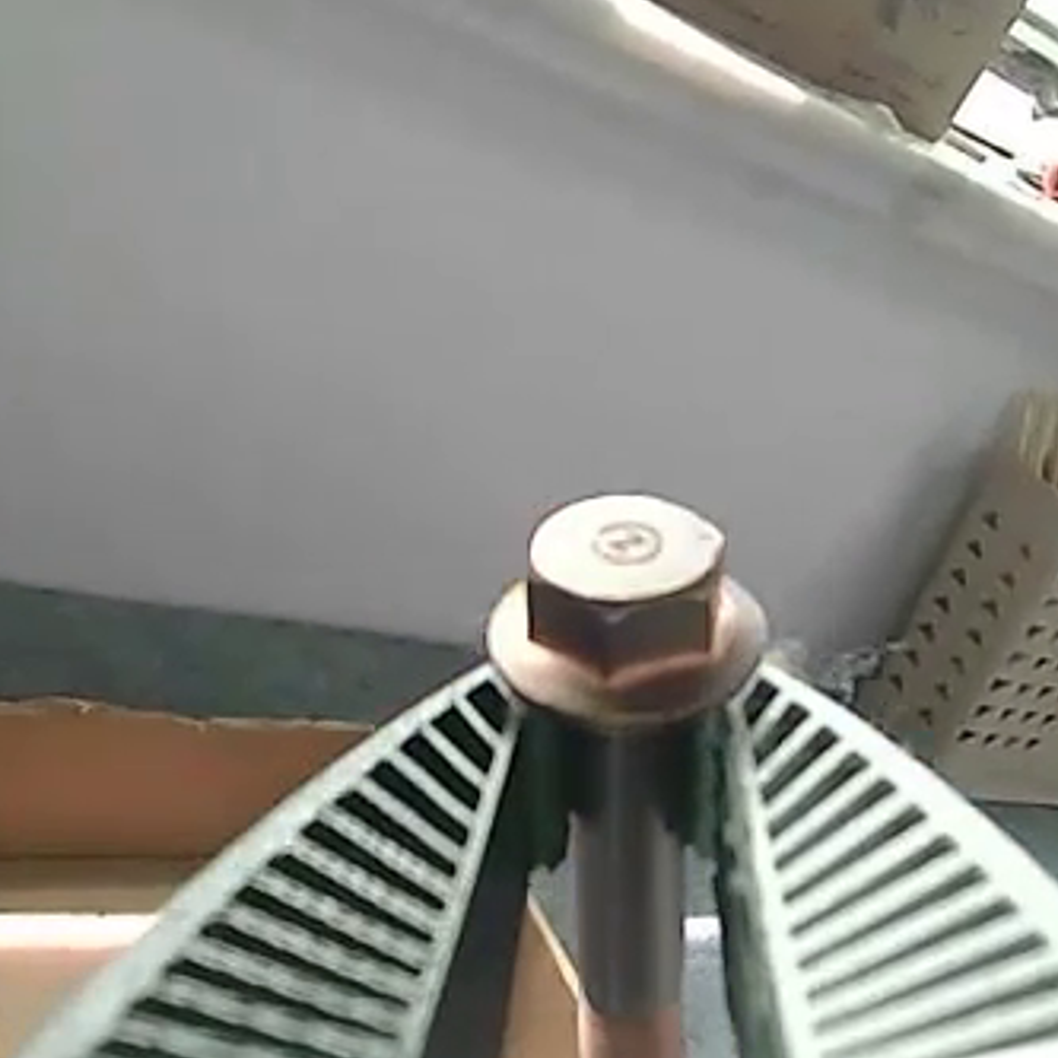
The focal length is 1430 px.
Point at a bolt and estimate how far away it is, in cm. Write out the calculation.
Location: (627, 563)
Edge pixels: (529, 586), (719, 586)
Size in pixels = 719 - 529 = 190 px
Real size ~ 1.6 cm
Depth = focal length * real size / size in pixels = 1430 * 1.6 / 190 = 12.0 cm
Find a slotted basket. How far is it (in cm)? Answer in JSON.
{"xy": [1050, 633], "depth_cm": 68.2}
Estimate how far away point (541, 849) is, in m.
0.120
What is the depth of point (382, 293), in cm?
51.2
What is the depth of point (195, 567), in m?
0.534
